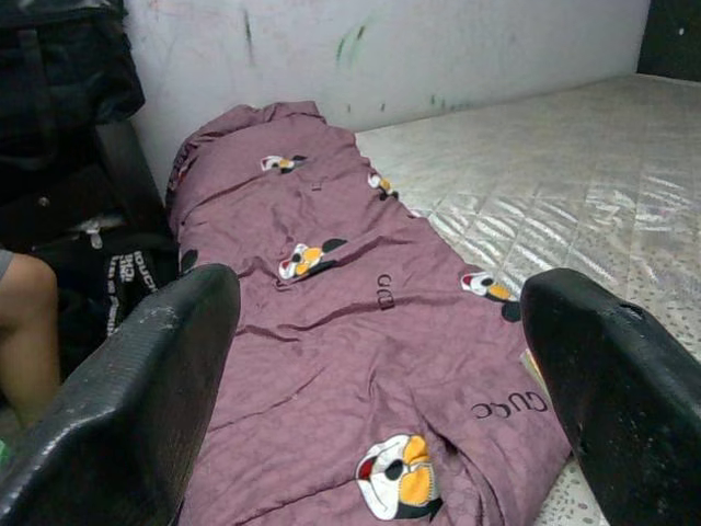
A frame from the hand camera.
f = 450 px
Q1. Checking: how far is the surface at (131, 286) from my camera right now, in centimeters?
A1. Close to 107.0cm.

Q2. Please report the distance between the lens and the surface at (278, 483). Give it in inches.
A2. About 17.5in.

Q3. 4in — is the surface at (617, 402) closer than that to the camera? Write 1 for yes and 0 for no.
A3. 1

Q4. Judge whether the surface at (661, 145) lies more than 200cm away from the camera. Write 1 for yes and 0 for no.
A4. 0

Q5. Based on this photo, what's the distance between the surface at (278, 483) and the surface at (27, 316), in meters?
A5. ~0.659m

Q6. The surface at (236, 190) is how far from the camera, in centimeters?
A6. The surface at (236, 190) sits about 108.6cm away.

